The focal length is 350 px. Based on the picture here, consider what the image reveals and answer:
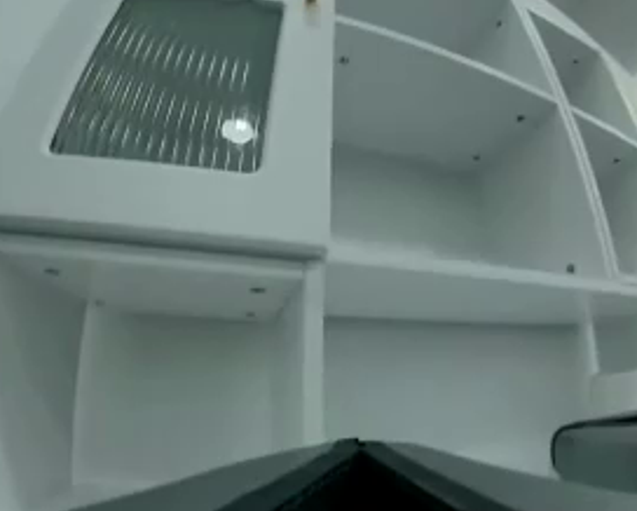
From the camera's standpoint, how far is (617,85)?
23.54 inches

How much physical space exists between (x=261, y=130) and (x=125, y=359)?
342mm

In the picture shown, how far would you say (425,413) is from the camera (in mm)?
500

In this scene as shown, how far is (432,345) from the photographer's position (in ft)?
1.773

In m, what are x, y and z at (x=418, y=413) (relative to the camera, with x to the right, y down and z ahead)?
(0.149, 0.243, 0.498)

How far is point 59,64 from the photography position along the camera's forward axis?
0.929ft

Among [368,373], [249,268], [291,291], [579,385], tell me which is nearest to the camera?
[249,268]

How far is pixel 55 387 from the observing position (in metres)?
0.340

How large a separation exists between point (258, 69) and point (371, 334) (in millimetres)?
386

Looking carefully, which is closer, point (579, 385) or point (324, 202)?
point (324, 202)

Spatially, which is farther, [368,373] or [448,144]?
[448,144]

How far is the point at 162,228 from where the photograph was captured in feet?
0.808

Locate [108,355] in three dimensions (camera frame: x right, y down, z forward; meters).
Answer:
(-0.276, 0.128, 0.425)

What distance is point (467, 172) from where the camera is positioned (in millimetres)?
677

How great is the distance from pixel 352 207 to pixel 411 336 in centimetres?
23.4

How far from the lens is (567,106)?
0.477m

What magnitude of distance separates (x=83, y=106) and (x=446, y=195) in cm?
59.2

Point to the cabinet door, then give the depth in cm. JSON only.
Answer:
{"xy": [172, 85], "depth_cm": 30.4}
